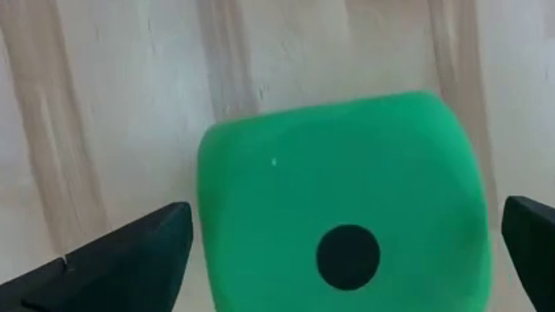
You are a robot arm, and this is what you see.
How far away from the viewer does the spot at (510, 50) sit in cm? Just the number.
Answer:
18.2
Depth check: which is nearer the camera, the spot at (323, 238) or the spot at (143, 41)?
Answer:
spot at (323, 238)
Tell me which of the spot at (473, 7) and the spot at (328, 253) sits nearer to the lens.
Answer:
spot at (328, 253)
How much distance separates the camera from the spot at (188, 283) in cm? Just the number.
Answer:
19.4
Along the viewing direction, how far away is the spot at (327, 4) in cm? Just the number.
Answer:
18.3
